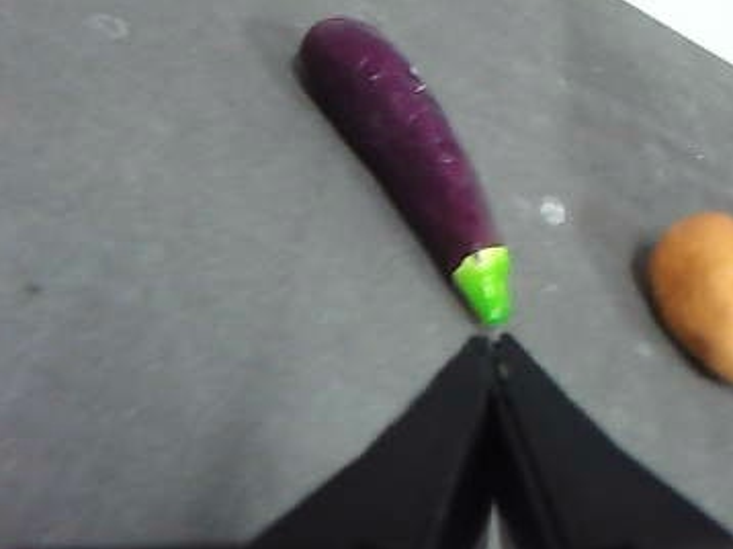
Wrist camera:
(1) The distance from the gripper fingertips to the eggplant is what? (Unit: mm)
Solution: Approximately 287 mm.
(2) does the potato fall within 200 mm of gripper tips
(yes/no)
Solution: No.
